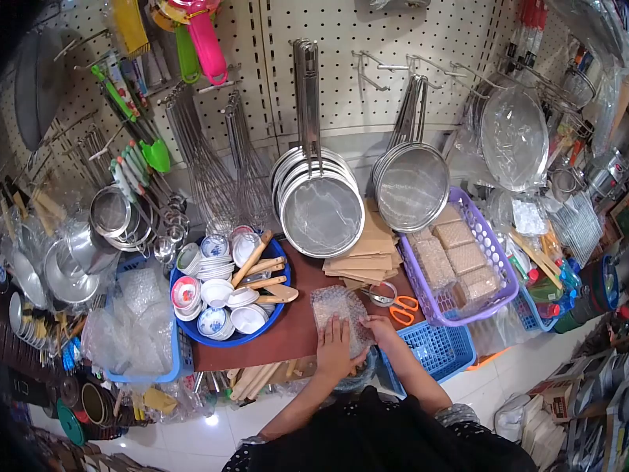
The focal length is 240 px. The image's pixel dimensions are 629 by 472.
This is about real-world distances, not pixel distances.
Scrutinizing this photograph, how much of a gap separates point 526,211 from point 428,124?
1.966 ft

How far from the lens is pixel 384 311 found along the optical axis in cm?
66.7

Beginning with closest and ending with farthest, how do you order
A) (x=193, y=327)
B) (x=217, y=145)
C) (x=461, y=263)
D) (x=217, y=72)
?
(x=217, y=72) → (x=217, y=145) → (x=193, y=327) → (x=461, y=263)

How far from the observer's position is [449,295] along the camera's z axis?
0.652 metres

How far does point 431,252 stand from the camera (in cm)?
64.4

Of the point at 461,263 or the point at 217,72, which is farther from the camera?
the point at 461,263

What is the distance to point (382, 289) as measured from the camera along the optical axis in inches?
27.24

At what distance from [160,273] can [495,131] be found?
3.388ft

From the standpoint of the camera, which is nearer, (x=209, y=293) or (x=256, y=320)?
(x=209, y=293)

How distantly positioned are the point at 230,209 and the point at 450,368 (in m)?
1.108

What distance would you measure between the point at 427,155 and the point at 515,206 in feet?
1.798

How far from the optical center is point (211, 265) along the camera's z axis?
1.853 feet

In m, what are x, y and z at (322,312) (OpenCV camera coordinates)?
(0.018, 0.191, 0.587)

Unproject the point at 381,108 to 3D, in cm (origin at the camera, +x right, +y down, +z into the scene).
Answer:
(14.8, -29.3, 48.4)

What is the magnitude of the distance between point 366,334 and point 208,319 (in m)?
0.408

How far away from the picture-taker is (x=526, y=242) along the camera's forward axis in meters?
0.673

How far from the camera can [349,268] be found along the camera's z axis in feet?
2.019

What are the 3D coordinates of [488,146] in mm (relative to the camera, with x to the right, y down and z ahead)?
(425, -226, 453)

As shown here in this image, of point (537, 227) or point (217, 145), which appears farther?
point (537, 227)

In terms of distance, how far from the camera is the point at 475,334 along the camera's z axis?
38.45 inches

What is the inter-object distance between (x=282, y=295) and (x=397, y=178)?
386 mm

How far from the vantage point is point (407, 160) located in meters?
0.536

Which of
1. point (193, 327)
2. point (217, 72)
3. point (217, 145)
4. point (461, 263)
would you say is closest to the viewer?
point (217, 72)
